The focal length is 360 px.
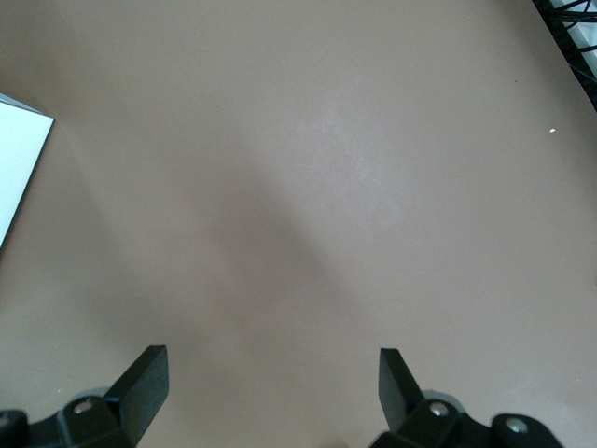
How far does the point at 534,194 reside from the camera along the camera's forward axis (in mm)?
479

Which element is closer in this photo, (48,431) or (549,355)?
(48,431)

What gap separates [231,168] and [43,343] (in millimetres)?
391

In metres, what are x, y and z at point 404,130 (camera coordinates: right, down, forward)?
(0.137, -0.126, 0.477)

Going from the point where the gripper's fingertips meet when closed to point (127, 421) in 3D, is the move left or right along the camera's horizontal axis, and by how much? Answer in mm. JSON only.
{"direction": "left", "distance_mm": 45}

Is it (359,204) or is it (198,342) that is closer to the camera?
(359,204)

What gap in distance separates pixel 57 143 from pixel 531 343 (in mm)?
721

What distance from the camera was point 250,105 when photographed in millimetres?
482

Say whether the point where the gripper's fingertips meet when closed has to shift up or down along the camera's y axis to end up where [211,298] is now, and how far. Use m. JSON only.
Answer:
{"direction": "down", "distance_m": 0.044}

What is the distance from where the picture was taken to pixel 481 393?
51.4cm

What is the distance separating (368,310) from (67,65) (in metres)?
0.53

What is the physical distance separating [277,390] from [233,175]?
319 mm

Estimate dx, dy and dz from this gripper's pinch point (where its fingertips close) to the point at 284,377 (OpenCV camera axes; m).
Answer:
(-0.012, 0.162, 0.362)

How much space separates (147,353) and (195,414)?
0.47 metres

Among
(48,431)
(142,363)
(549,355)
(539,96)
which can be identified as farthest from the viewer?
(549,355)

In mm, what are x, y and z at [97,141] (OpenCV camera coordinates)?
(-282, -117, 497)

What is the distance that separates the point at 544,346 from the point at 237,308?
43.6cm

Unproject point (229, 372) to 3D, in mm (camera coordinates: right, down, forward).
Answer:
(-106, 217, 529)

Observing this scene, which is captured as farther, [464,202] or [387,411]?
[464,202]

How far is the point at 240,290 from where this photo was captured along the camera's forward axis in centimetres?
51.3

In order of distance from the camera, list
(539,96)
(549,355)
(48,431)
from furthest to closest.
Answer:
(549,355)
(539,96)
(48,431)

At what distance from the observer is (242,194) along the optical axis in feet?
1.63

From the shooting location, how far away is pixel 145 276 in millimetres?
517

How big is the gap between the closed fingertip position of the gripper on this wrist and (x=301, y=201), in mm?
343

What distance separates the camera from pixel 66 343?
536 mm

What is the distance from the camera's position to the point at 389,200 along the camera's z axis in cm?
48.8

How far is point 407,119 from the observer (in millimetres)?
475
